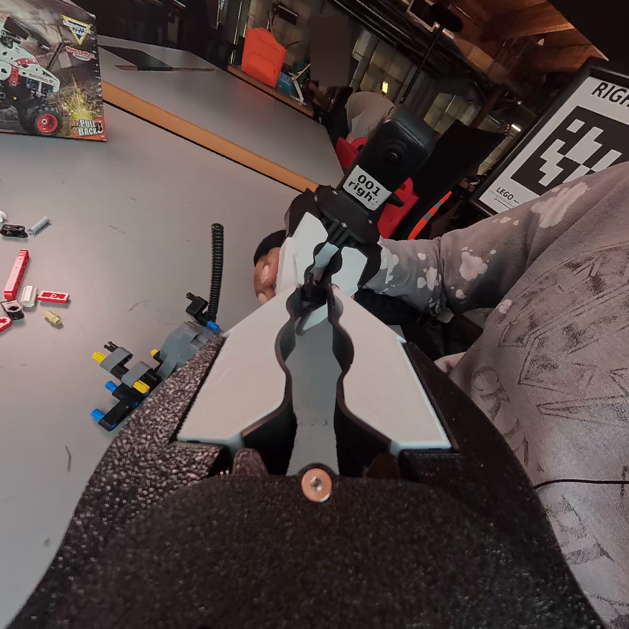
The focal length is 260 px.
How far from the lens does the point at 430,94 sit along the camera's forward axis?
497.0 cm

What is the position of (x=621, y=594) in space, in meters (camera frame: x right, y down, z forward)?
(0.173, 0.158, 0.149)

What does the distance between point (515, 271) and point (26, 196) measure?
560mm

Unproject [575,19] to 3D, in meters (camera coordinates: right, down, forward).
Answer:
(2.684, -3.039, 2.718)

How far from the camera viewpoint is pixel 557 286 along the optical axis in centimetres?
24.6

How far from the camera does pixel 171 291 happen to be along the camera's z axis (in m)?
0.263

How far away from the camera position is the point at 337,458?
0.215 meters

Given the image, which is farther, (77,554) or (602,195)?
(602,195)

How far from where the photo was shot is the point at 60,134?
36.0 centimetres

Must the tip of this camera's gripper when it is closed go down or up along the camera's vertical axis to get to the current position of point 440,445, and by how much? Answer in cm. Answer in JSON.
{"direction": "down", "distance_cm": 4.6}

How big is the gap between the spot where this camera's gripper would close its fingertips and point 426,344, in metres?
0.411

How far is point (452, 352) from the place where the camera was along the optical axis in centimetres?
152.5

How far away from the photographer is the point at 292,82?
243.5cm

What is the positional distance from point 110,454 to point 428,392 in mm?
82

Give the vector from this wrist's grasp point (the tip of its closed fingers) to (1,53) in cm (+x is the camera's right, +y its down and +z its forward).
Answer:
(-33.3, -26.3, 12.9)

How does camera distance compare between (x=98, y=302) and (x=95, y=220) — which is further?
(x=95, y=220)

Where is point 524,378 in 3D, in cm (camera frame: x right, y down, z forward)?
(18.1, 5.6, 22.9)

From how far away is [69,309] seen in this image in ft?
0.681

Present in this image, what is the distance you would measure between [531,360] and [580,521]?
11.2cm

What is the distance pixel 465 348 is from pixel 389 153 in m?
1.670

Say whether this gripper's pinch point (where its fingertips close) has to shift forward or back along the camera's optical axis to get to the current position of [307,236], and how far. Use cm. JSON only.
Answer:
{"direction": "forward", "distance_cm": 4.7}

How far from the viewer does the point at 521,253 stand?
0.329 metres

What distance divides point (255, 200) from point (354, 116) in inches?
51.82

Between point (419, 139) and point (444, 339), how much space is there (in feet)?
5.043

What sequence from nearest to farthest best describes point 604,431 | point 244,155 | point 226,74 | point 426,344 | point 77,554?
point 77,554
point 604,431
point 426,344
point 244,155
point 226,74

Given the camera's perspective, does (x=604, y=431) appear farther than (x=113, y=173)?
No

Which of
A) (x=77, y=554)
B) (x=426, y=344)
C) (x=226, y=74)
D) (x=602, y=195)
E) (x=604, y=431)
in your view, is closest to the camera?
(x=77, y=554)
